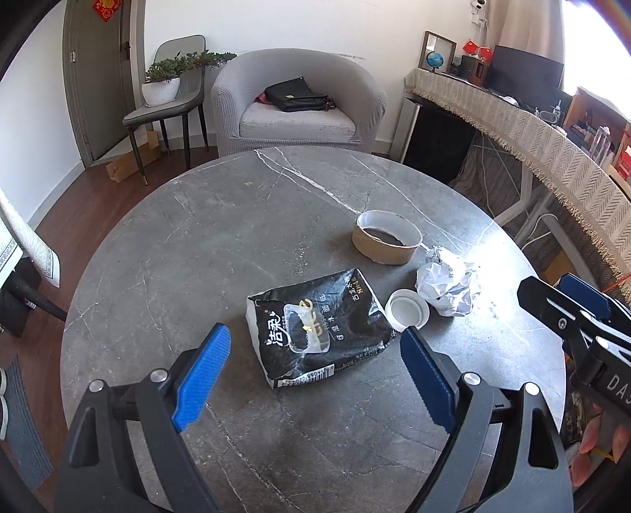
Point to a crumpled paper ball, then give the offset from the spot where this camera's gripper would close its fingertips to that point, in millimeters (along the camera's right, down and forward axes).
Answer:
(450, 282), offset (92, -21, 13)

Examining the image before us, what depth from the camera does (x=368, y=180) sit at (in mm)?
275

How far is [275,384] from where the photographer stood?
10.7 centimetres

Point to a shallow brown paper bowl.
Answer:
(387, 237)

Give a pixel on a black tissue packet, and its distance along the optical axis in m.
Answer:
(320, 332), 0.122 m

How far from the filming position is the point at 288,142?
895 mm

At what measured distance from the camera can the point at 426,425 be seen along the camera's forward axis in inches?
4.32

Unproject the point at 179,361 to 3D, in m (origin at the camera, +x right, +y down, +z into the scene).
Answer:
(-0.052, 0.039, 0.078)

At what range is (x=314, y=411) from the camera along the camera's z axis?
11.4cm

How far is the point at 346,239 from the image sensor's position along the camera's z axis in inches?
8.00

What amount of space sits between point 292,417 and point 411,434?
71 millimetres

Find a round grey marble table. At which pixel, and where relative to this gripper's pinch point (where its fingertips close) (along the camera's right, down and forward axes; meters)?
(166, 245), offset (-0.125, -0.049, 0.048)

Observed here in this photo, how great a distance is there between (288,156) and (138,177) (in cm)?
143.6

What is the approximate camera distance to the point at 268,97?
101.9 centimetres

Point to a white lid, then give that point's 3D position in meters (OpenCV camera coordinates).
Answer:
[406, 310], at (0.066, 0.034, 0.161)

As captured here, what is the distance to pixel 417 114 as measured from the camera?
1.112 metres

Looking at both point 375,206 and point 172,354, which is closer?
point 172,354

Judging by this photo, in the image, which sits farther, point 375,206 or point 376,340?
point 375,206

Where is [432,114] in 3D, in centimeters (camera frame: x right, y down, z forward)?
(68.8, -85.2, 109.3)

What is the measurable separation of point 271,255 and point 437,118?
145.8 cm

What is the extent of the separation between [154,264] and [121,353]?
3.04 inches

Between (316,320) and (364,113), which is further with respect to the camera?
(364,113)
